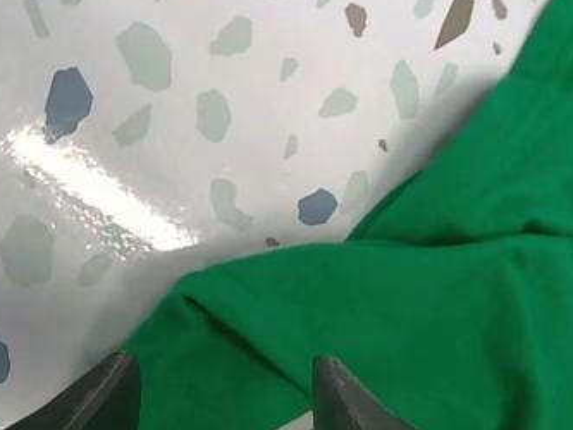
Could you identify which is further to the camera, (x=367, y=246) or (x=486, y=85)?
(x=486, y=85)

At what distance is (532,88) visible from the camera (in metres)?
0.26

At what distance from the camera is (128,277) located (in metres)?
0.20

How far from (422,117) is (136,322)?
12.7cm

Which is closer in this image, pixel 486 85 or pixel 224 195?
pixel 224 195

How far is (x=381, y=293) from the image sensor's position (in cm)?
21.6

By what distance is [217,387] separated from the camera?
0.20m

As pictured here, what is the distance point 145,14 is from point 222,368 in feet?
0.35

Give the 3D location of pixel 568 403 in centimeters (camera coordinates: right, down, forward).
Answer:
(10.8, 7.2, 25.6)

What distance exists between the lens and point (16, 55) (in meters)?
0.18

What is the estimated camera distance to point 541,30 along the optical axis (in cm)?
27.5

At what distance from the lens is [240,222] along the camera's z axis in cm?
21.5

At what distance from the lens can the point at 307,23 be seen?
0.22 m

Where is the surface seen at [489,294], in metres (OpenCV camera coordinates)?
(0.071, 0.028, 0.237)

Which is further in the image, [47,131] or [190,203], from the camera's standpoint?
[190,203]

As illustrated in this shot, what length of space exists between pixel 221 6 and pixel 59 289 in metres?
0.10

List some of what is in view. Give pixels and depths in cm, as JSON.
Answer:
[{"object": "green t-shirt", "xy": [560, 236], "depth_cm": 25.6}]

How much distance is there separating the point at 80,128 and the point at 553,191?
0.624ft
